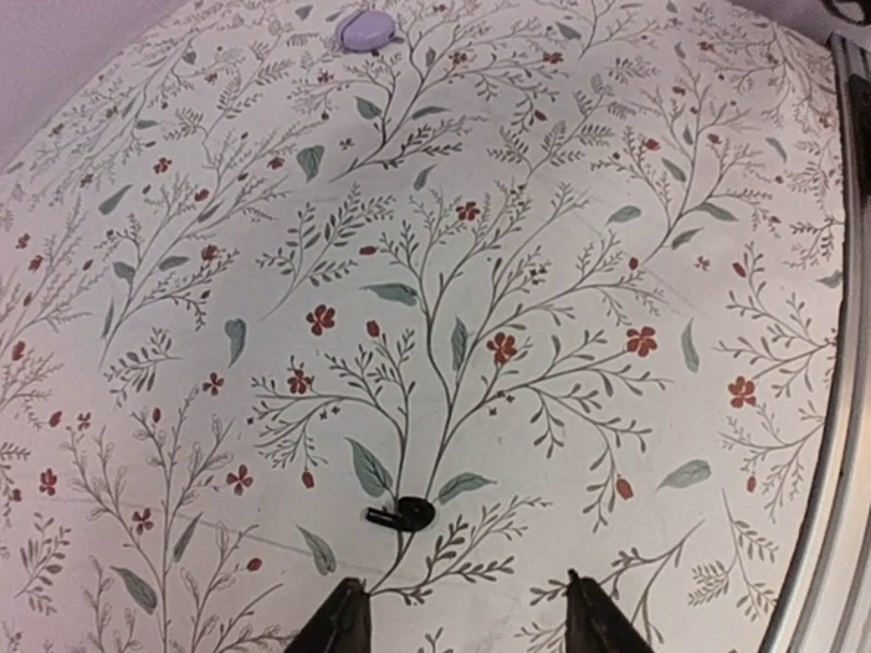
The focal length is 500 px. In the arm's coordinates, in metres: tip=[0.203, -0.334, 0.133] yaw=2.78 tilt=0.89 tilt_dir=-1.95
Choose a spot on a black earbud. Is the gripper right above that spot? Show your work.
Black earbud: pixel (414, 515)
Going straight down, the gripper lands at: (463, 586)
Offset right in the picture ≈ -0.022 m
Offset up in the picture ≈ 0.031 m
Picture right, in the arm's axes = (cos(yaw), sin(yaw)) = (cos(2.78), sin(2.78)) = (-0.935, 0.354)
Picture up, in the arm's axes = (-sin(yaw), cos(yaw)) = (-0.354, -0.935)
Move = offset right · picture right + offset up · picture up = -0.022 · (-0.935, 0.354) + 0.031 · (-0.354, -0.935) = (0.010, -0.037) m
Target = tip + move = (0.203, -0.334) + (0.010, -0.037) = (0.213, -0.371) m
Distance to move = √(0.010² + (-0.037)²) = 0.038 m
Lined up (within 0.02 m)? 0.038 ≥ 0.02, so no
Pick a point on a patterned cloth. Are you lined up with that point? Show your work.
Patterned cloth: pixel (502, 268)
Going straight down, the gripper lands at: (463, 586)
Offset right in the picture ≈ 0.020 m
Offset up in the picture ≈ 0.162 m
Picture right, in the arm's axes = (cos(yaw), sin(yaw)) = (cos(2.78), sin(2.78)) = (-0.935, 0.354)
Picture up, in the arm's axes = (-sin(yaw), cos(yaw)) = (-0.354, -0.935)
Move = offset right · picture right + offset up · picture up = 0.020 · (-0.935, 0.354) + 0.162 · (-0.354, -0.935) = (-0.076, -0.144) m
Target = tip + move = (0.203, -0.334) + (-0.076, -0.144) = (0.127, -0.478) m
Distance to move = √((-0.076)² + (-0.144)²) = 0.163 m
Lined up (within 0.02 m)? 0.163 ≥ 0.02, so no
